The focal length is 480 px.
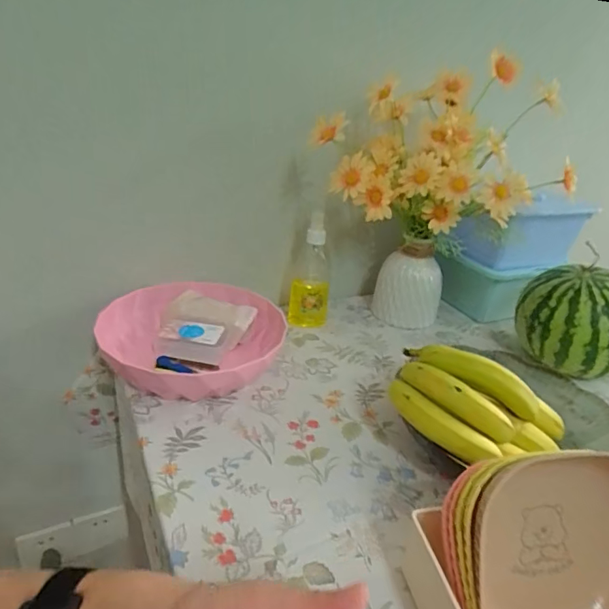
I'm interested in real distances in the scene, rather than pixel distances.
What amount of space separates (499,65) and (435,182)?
0.687 ft

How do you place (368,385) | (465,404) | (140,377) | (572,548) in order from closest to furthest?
(572,548), (465,404), (140,377), (368,385)

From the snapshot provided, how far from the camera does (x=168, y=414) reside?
544 mm

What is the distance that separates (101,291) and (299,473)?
38.8cm

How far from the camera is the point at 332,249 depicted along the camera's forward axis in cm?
84.2

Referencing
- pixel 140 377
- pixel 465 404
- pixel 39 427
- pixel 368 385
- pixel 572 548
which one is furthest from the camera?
pixel 39 427

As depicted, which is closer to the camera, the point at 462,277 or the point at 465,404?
the point at 465,404

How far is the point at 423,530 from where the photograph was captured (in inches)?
14.45

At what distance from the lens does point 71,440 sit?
29.62 inches

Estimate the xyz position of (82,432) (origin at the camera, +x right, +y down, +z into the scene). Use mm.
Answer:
(-352, 204, 755)

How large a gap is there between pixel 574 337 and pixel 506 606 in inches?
16.13

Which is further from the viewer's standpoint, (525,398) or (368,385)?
(368,385)

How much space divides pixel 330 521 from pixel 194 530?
0.402ft

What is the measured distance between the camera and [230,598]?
240 millimetres

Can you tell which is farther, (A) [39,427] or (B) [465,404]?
(A) [39,427]

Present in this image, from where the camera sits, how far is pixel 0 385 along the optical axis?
68.2 centimetres

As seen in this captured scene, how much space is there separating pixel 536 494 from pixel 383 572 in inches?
5.67

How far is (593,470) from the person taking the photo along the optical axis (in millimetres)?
337

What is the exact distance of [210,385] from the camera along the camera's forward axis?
0.538m

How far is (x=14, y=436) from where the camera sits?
2.323ft

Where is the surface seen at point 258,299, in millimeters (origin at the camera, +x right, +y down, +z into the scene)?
(-70, -7, 722)

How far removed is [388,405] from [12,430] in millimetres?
552

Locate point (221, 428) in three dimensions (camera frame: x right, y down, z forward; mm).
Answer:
(-93, 140, 535)
